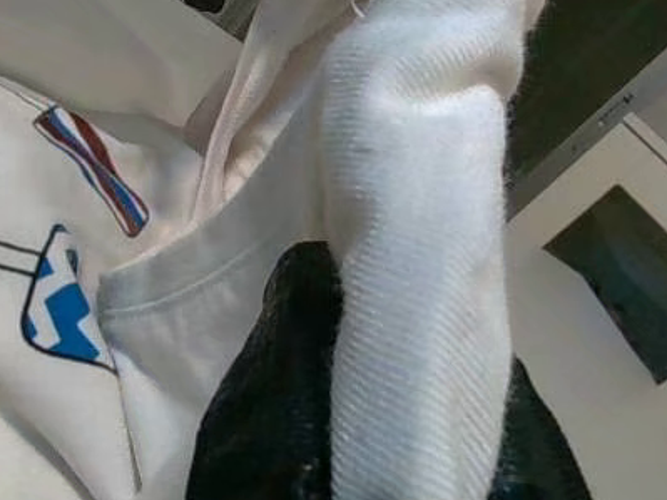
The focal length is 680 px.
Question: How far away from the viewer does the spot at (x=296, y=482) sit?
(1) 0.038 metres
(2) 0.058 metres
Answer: 2

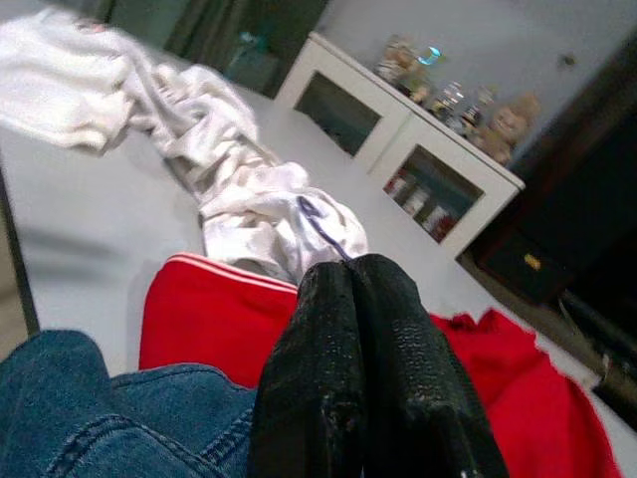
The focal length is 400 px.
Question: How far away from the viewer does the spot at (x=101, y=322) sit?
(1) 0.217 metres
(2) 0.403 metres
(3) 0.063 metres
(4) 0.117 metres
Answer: 1

